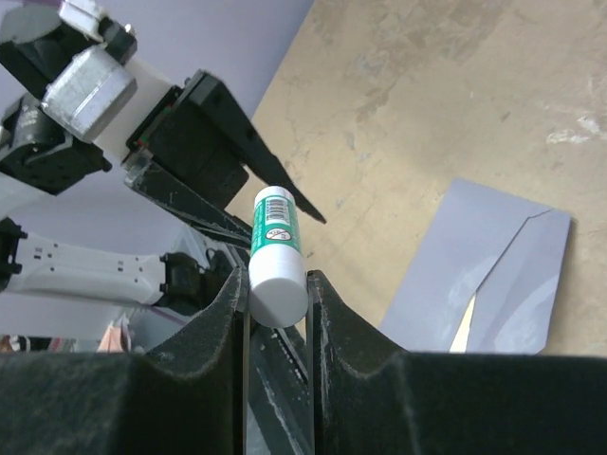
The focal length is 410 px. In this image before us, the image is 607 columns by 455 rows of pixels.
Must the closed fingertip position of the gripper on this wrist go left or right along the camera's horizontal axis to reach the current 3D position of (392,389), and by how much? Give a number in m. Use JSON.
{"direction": "right", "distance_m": 0.018}

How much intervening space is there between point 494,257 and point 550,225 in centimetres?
5.7

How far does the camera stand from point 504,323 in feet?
1.278

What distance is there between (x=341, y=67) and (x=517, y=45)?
0.274m

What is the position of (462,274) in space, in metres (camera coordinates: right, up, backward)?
(0.164, -0.049, -0.434)

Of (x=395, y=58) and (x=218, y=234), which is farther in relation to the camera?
(x=395, y=58)

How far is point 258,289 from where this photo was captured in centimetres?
12.6

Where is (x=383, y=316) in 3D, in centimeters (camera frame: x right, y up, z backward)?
(9.5, -10.6, -49.4)

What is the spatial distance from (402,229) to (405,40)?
0.268 meters

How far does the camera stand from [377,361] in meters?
0.078

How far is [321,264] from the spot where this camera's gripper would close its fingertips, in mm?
442

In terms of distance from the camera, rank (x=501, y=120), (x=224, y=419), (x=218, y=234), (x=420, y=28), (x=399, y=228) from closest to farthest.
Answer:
(x=224, y=419) < (x=218, y=234) < (x=501, y=120) < (x=399, y=228) < (x=420, y=28)

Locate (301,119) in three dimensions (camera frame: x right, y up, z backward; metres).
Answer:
(-0.005, 0.183, -0.703)

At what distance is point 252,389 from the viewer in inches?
24.49

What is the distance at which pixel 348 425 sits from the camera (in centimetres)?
6.7

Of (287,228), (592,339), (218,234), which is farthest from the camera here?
(592,339)

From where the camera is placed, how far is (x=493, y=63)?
46.5cm

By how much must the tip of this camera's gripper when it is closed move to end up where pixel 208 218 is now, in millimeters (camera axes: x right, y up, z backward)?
(-55, 34, -124)

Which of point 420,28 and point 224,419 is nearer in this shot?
point 224,419

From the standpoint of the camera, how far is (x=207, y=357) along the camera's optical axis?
7.8 cm

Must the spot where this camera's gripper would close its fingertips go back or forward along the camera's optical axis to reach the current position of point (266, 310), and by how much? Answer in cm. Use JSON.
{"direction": "back", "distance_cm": 2.0}

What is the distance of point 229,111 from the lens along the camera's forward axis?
259 mm

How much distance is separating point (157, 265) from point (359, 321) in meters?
0.564

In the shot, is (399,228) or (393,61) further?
(393,61)

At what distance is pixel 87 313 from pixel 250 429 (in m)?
0.746

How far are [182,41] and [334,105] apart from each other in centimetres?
31.4

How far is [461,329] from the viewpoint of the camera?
0.420 meters
